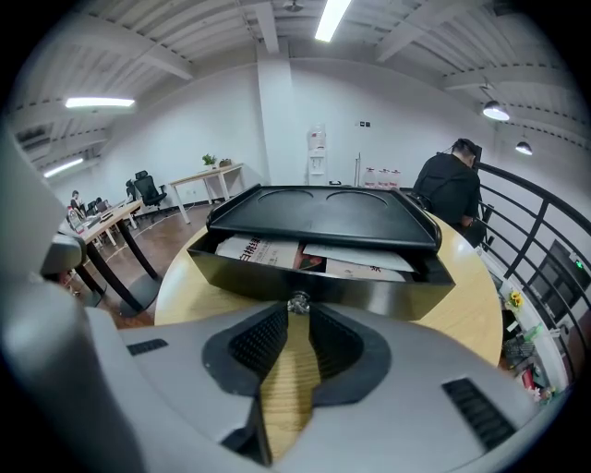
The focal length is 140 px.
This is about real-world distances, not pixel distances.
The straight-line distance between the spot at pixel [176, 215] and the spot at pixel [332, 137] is 3.55 meters.
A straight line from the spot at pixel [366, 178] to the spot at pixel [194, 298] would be 2.96 meters long.
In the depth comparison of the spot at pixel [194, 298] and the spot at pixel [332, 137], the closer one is the spot at pixel [194, 298].
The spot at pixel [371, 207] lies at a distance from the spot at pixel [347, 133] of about 2.82 meters.
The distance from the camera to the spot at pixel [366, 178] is 2.44 meters.
